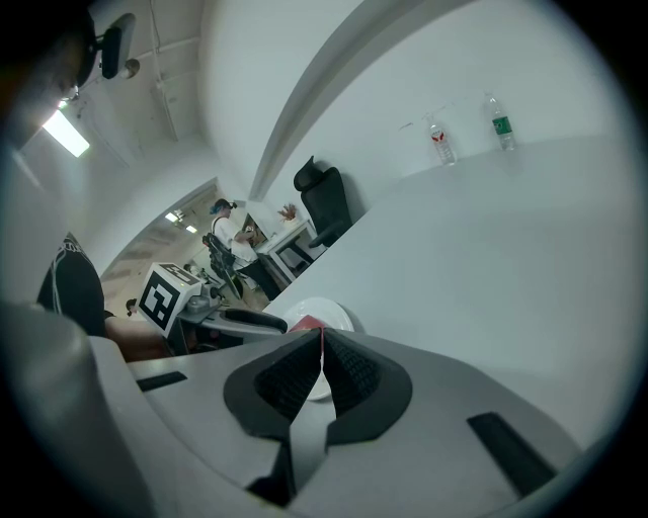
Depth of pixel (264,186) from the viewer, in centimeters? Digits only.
182.5
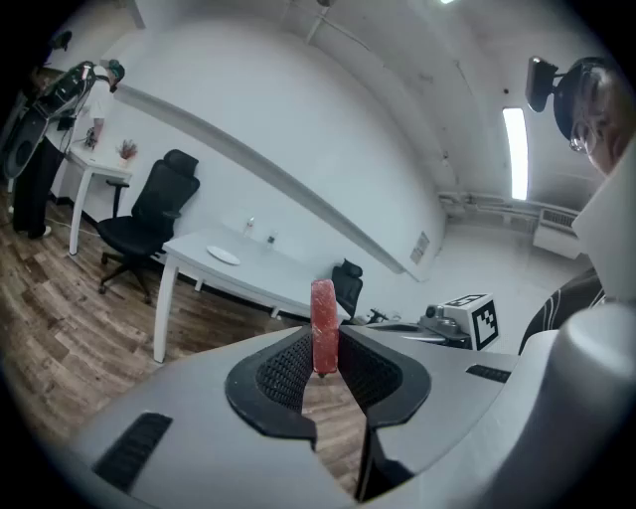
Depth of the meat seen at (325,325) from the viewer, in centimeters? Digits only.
10.2
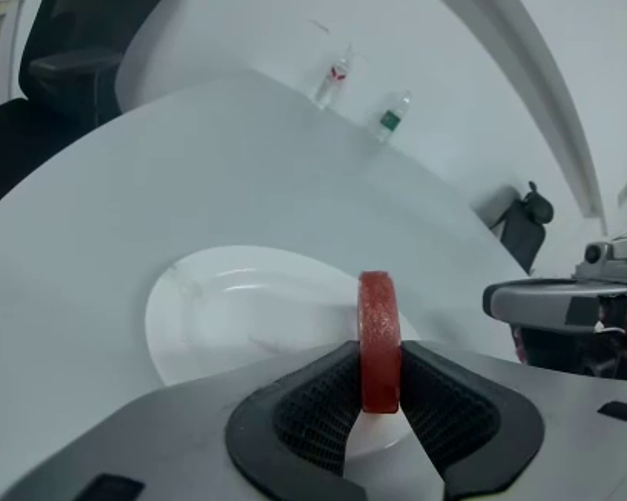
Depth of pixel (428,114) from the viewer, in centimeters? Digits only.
75.8
